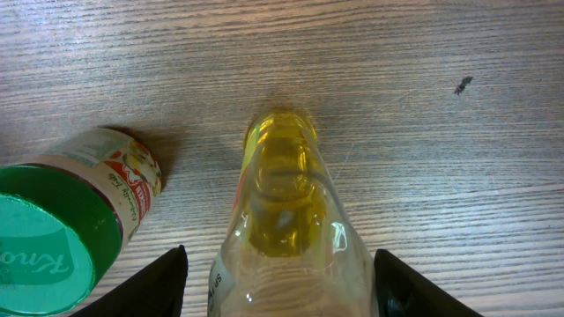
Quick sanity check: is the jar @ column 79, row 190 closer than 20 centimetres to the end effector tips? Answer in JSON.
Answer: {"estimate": true}
